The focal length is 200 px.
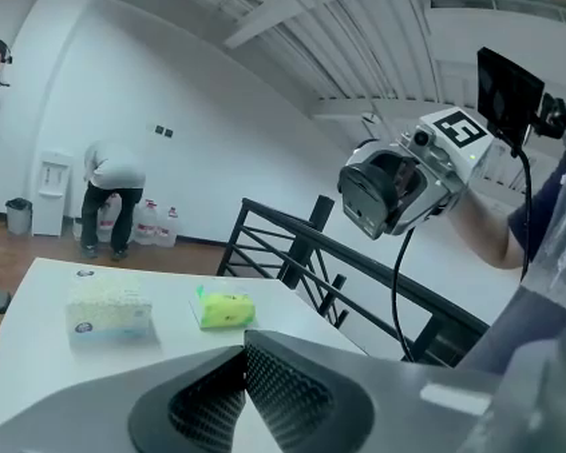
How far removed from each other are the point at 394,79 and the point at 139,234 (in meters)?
3.55

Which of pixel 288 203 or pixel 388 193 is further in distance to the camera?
pixel 288 203

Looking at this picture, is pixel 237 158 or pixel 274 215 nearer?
pixel 274 215

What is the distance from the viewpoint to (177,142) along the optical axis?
191.6 cm

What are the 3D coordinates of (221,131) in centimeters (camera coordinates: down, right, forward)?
(-115.0, -69.1, 222.2)

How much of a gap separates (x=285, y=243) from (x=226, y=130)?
1.67m

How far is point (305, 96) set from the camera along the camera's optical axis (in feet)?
9.63

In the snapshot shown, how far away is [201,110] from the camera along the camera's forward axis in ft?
6.51

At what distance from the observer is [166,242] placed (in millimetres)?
2037

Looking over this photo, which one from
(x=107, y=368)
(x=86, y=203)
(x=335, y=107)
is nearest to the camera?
(x=107, y=368)

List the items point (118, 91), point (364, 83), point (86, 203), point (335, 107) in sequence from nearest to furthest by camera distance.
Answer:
1. point (86, 203)
2. point (118, 91)
3. point (364, 83)
4. point (335, 107)

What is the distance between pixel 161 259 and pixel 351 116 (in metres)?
3.11

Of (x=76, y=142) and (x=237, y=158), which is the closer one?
(x=76, y=142)

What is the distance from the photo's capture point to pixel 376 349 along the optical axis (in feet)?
8.29

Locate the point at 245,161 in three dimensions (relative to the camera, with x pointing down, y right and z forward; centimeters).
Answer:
(-86.1, -46.4, 254.8)

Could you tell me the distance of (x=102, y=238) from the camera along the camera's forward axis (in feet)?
4.58

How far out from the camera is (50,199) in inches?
39.13

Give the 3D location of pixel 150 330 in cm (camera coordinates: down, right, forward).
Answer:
(19.0, -23.0, 28.2)

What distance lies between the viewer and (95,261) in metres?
1.17

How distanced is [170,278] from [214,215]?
83.53 inches

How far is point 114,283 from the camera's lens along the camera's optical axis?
24.0cm

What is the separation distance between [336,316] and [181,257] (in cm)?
241.9

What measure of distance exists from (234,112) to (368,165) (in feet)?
8.36
